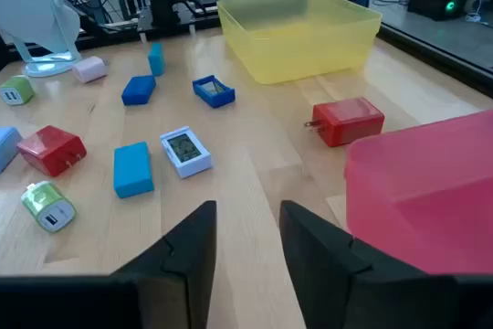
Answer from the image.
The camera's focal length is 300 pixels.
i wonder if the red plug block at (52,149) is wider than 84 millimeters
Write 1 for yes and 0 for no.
0
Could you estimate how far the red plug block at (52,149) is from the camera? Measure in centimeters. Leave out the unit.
31
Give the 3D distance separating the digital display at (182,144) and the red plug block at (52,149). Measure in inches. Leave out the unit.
5
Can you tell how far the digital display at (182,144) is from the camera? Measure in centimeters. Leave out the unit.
31
